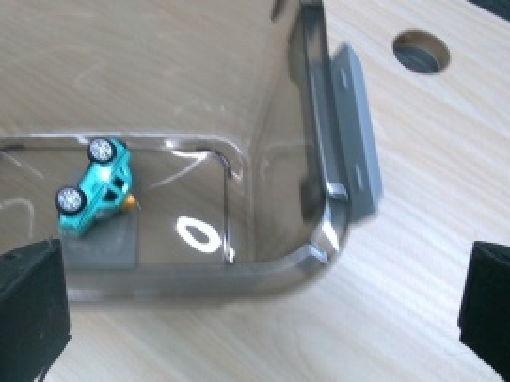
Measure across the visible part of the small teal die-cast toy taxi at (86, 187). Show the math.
Actual size ≈ 4.5 cm
Edge pixels: (57, 192), (130, 181)
Size in pixels = √((130 − 57)² + (192 − 181)²) = 74 px
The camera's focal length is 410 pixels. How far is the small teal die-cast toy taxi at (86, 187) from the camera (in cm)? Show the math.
Distance from the camera = focal length × actual size ÷ size in pixels = 410 × 4.5 ÷ 74 = 24.9 cm
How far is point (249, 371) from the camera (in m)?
0.244
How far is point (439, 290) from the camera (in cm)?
26.8
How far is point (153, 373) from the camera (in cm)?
24.1
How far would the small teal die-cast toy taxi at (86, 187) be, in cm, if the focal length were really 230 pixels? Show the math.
Distance from the camera = focal length × actual size ÷ size in pixels = 230 × 4.5 ÷ 74 = 14.0 cm
